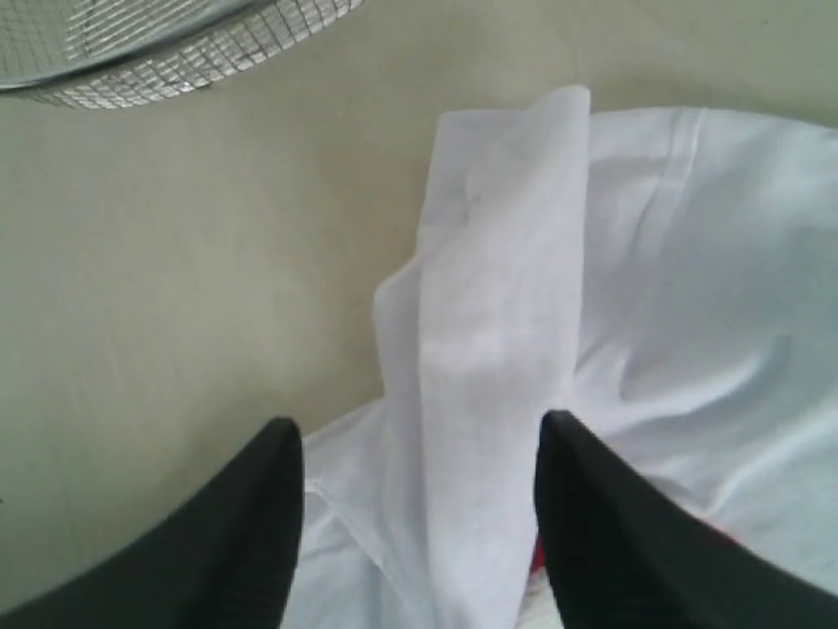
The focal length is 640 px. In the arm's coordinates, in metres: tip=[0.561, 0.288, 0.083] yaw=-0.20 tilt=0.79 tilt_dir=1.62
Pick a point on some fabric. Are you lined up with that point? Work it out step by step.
Fabric: pixel (626, 269)
Spot straight below the gripper: (473, 499)
Offset right in the picture ≈ 0.048 m
Offset up in the picture ≈ 0.066 m
Picture right, in the arm's axes = (cos(yaw), sin(yaw)) = (cos(-0.20), sin(-0.20)) = (0.980, -0.199)
Picture up, in the arm's axes = (-sin(yaw), cos(yaw)) = (0.199, 0.980)
Move = offset right · picture right + offset up · picture up = 0.048 · (0.980, -0.199) + 0.066 · (0.199, 0.980) = (0.060, 0.055) m
New position = tip + move = (0.561, 0.288) + (0.060, 0.055) = (0.621, 0.343) m
Length of the move = √(0.060² + 0.055²) = 0.081 m
Lined up (within 0.02 m)? 0.081 ≥ 0.02, so no
